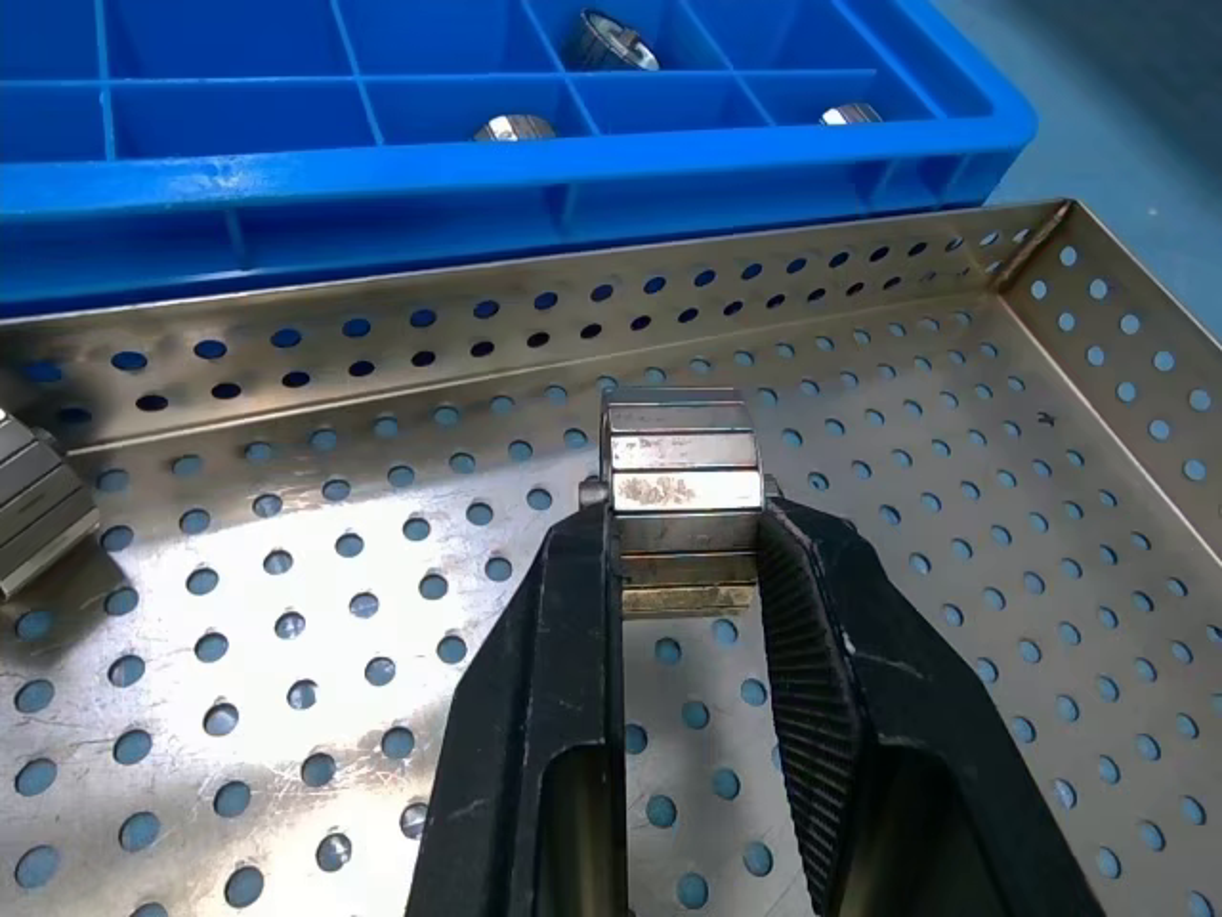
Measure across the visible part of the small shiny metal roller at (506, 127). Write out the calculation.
Physical size ~ 1.8 cm
Endpoints: (482, 127), (550, 127)
Apparent size = 550 - 482 = 68 px
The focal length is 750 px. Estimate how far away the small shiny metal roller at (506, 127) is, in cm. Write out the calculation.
Distance from the camera = focal length * physical size / apparent size = 750 * 1.8 / 68 = 19.9 cm
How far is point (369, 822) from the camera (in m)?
0.14
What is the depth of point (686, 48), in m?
0.24
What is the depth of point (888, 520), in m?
0.20
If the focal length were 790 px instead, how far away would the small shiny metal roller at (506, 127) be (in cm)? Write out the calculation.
Distance from the camera = focal length * physical size / apparent size = 790 * 1.8 / 68 = 20.9 cm
